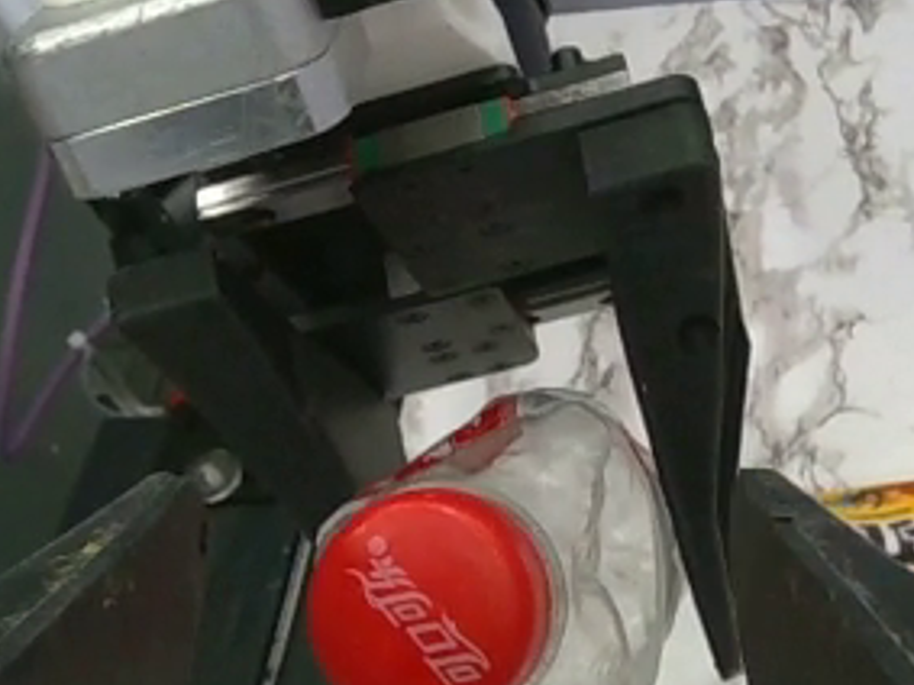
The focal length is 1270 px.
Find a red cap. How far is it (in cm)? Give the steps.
Pixel: (431, 583)
Edges: (308, 609), (550, 609)
Apparent span = 550 - 308 = 242 px
Physical span: about 3.0 cm
Distance from the camera = focal length * physical span / apparent span = 1270 * 3.0 / 242 = 15.7 cm
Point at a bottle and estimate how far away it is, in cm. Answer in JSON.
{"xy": [495, 592], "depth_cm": 15.4}
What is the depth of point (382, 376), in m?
0.287
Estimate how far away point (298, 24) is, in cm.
16.2
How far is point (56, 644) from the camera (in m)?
0.102
